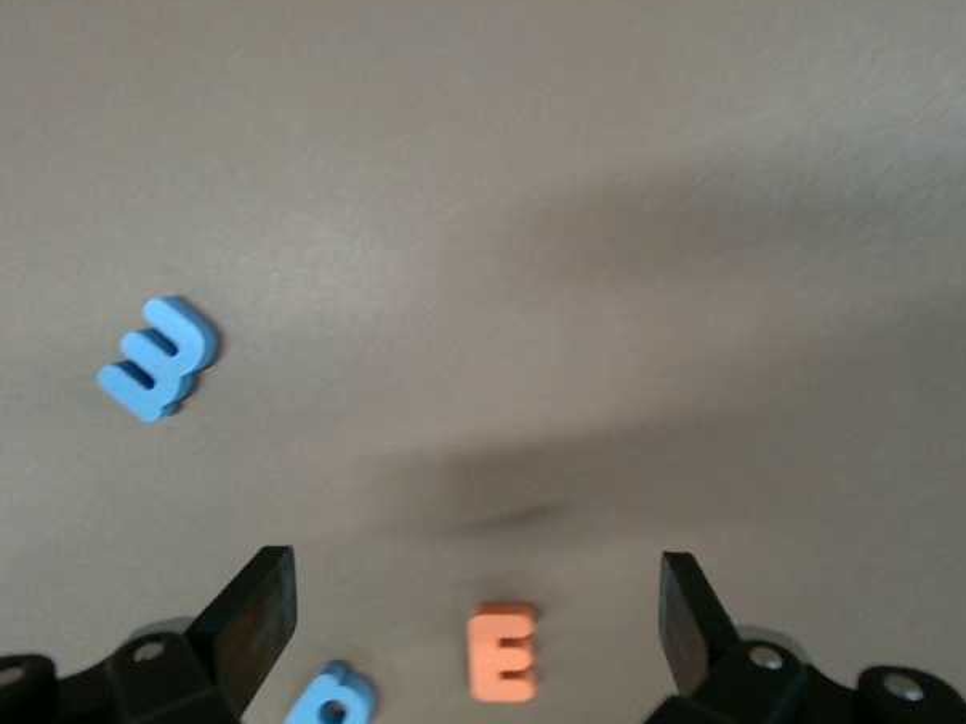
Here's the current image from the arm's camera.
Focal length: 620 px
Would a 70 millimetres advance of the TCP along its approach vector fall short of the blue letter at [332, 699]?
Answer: No.
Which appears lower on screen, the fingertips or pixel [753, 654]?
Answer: Pixel [753, 654].
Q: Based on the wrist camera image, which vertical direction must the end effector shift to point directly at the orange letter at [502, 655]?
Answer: Down.
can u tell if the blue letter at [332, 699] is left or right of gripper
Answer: Left.
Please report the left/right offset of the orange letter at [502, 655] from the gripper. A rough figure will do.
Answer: 5 millimetres right.
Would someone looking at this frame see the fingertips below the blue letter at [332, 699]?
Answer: No.
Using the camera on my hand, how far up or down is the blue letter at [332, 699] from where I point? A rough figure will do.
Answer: 67 millimetres down.
